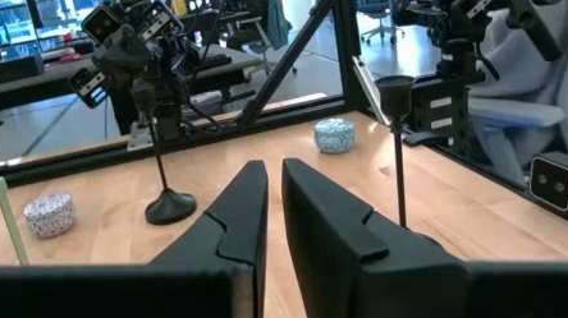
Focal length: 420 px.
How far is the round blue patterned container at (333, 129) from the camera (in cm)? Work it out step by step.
Actual size: about 5.9 cm
Edges: (315, 136), (355, 136)
Size in the image = 355 - 315 = 40 px
Distance from the camera = focal length * actual size / size in the image = 420 * 5.9 / 40 = 62.0 cm
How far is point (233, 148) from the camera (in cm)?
72.3
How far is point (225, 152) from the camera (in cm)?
70.9
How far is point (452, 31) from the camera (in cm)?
80.9
